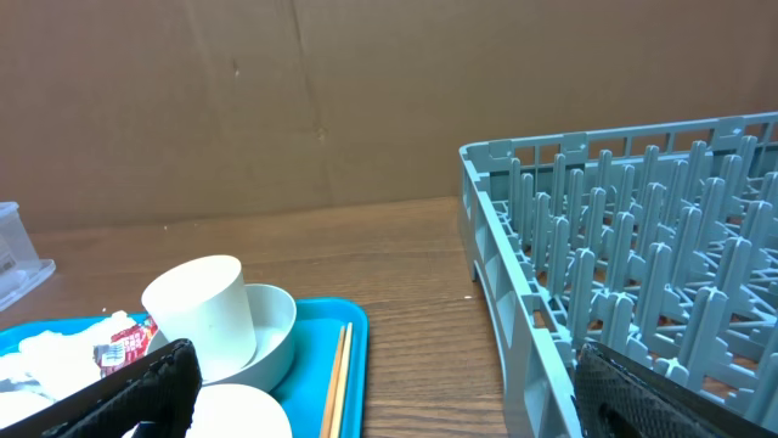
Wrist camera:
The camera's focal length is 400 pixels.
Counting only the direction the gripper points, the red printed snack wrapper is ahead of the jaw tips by 201 millimetres.
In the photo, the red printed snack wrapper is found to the left of the gripper.
